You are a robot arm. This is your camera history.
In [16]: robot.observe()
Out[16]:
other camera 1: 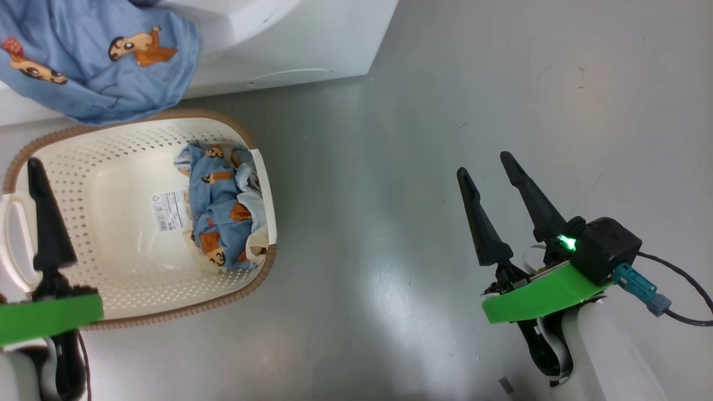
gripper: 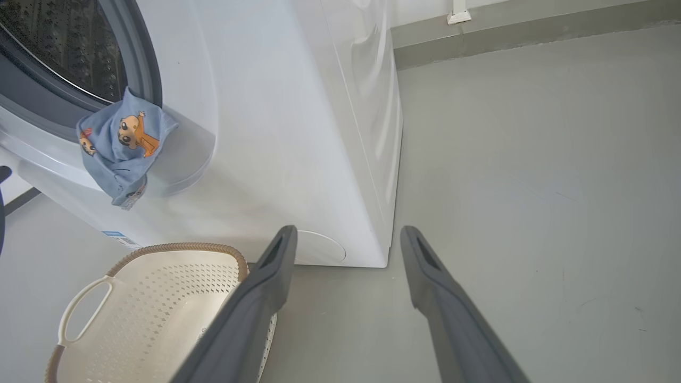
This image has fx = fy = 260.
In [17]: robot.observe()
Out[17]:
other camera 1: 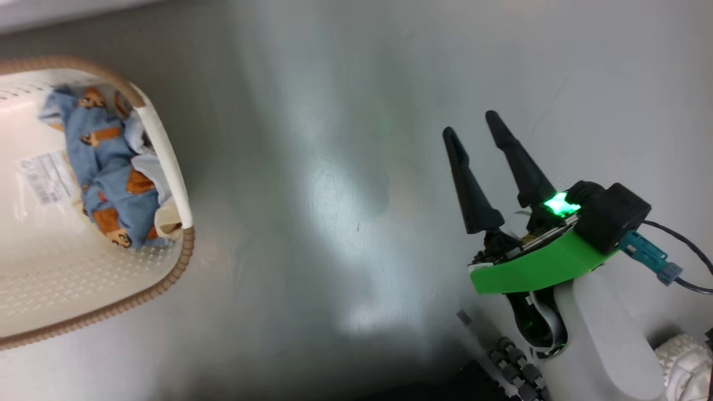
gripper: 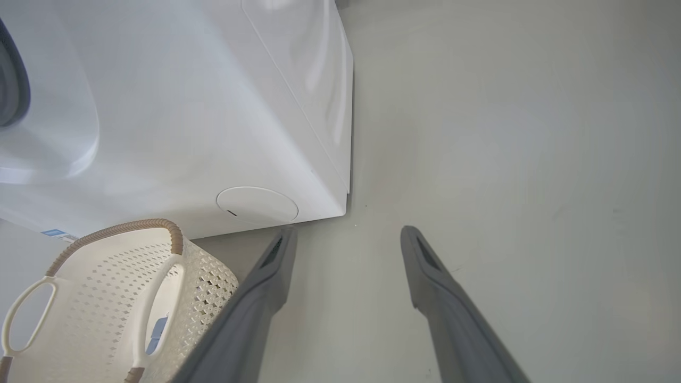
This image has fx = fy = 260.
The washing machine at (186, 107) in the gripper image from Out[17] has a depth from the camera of eight inches.
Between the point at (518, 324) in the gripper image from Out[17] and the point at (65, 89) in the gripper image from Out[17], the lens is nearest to the point at (65, 89) in the gripper image from Out[17].
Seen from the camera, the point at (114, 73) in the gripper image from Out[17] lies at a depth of seven inches.
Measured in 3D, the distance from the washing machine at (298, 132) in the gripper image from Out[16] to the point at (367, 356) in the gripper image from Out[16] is twelve inches.
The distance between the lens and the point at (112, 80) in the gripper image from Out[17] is seven inches.
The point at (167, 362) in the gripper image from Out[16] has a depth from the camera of seventeen inches.
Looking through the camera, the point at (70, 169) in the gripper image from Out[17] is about twelve inches away.
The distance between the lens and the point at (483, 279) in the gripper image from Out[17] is eleven inches.
